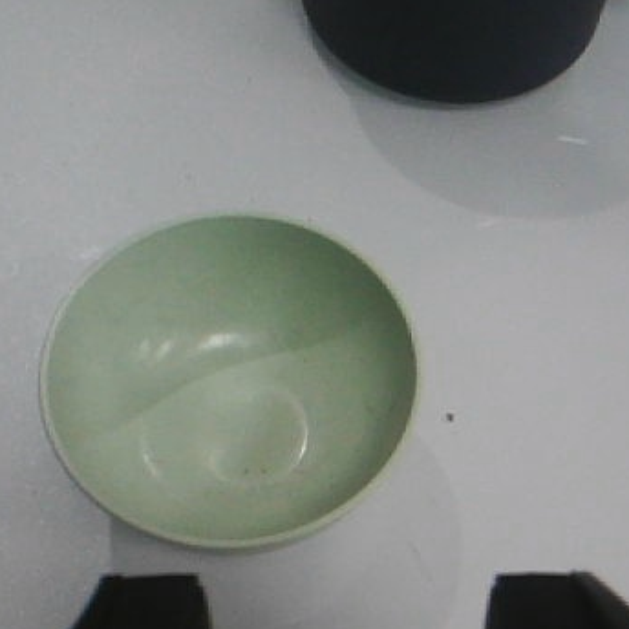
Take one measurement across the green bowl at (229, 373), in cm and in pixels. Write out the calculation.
Actual size ≈ 13.5 cm
Edges: (42, 382), (415, 382)
Size in the image = 415 − 42 = 373 px
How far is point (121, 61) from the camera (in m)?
0.470
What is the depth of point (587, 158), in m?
0.457
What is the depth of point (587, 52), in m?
0.492
